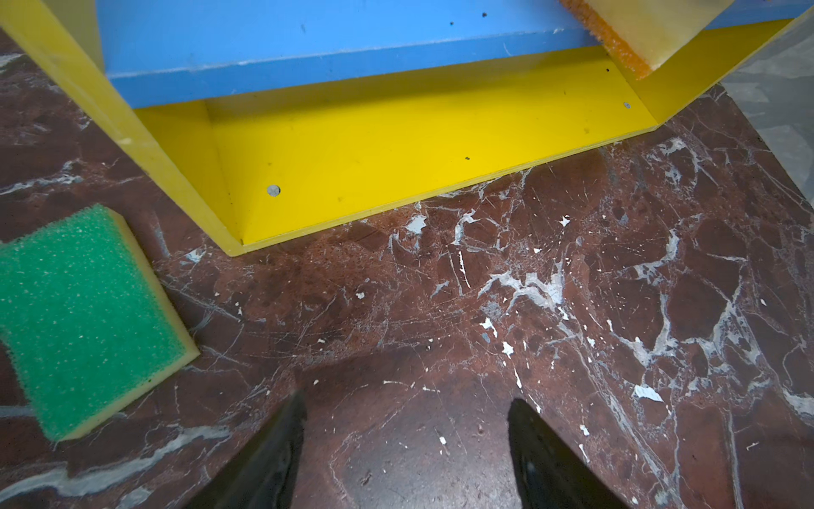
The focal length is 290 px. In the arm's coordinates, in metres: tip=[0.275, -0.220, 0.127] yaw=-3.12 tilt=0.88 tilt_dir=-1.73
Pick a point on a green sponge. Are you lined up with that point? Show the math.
Green sponge: at (94, 334)
Where the gripper would land if it went straight down: (366, 399)
Error right in the image ~ -0.161 m
Error up in the image ~ 0.035 m
Image right, in the arm's axes = (cos(yaw), sin(yaw)) = (cos(-3.12), sin(-3.12)) = (-1.000, -0.022)
Image up, in the arm's axes = (-sin(yaw), cos(yaw)) = (0.022, -1.000)
Move = error right * image right + error up * image up = -0.161 * (-1.000, -0.022) + 0.035 * (0.022, -1.000) = (0.162, -0.031) m
New position = tip + move = (0.275, -0.220) + (0.162, -0.031) = (0.437, -0.251) m
Distance to move = sqrt(0.162**2 + (-0.031)**2) = 0.165 m
Lined up (within 0.02 m)? 0.165 >= 0.02, so no
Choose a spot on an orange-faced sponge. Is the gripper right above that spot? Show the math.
Orange-faced sponge: at (642, 30)
Where the gripper would land if it went straight down: (366, 399)
Error right in the image ~ 0.112 m
Error up in the image ~ 0.158 m
Image right, in the arm's axes = (cos(yaw), sin(yaw)) = (cos(-3.12), sin(-3.12)) = (-1.000, -0.022)
Image up, in the arm's axes = (-sin(yaw), cos(yaw)) = (0.022, -1.000)
Move = error right * image right + error up * image up = 0.112 * (-1.000, -0.022) + 0.158 * (0.022, -1.000) = (-0.109, -0.160) m
New position = tip + move = (0.275, -0.220) + (-0.109, -0.160) = (0.166, -0.380) m
Distance to move = sqrt((-0.109)**2 + (-0.160)**2) = 0.194 m
Lined up (within 0.02 m)? 0.194 >= 0.02, so no
